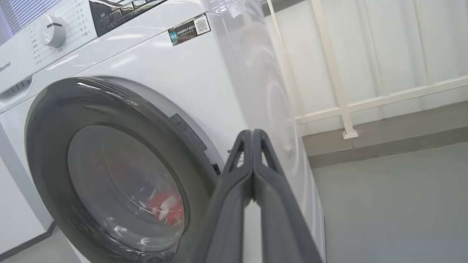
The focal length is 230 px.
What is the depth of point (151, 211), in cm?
60.8
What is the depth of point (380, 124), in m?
1.263
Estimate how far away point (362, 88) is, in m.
1.208
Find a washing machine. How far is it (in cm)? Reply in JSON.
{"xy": [169, 84], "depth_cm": 36.3}
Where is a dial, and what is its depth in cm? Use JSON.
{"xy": [52, 31], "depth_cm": 36.5}
